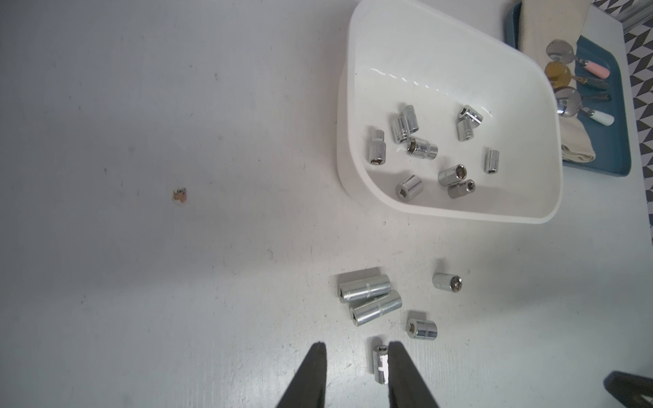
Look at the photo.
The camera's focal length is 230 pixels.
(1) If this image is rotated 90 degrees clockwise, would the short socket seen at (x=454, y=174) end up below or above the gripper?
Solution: below
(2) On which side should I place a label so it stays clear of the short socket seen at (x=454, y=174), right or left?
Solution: left
